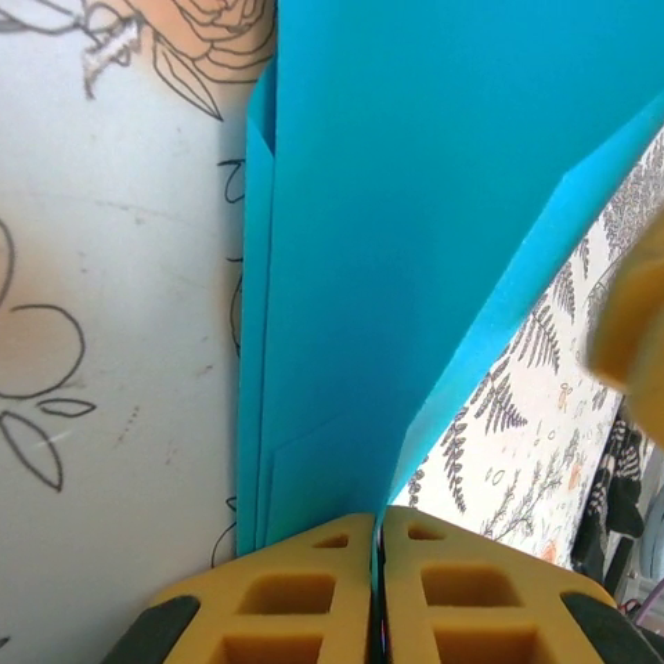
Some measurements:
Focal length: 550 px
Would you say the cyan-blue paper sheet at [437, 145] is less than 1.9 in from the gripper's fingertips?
nope
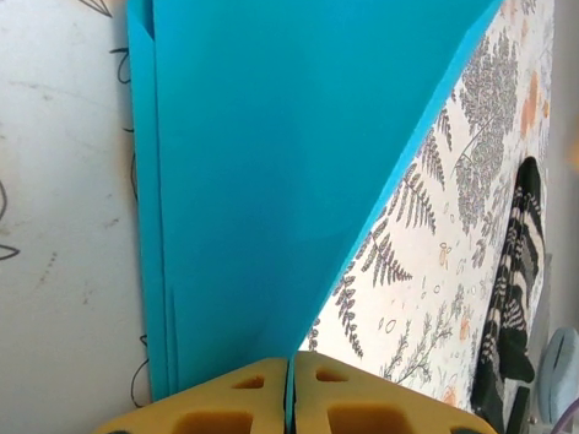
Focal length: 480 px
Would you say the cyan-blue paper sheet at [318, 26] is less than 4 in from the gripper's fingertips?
yep
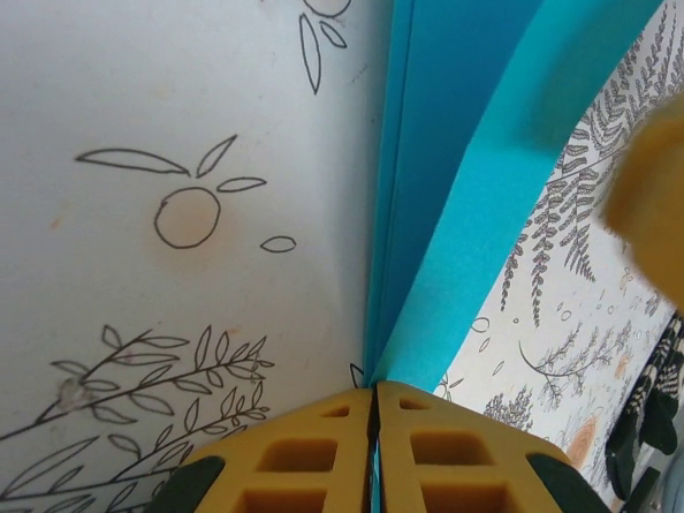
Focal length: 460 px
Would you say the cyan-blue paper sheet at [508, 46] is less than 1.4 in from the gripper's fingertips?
nope
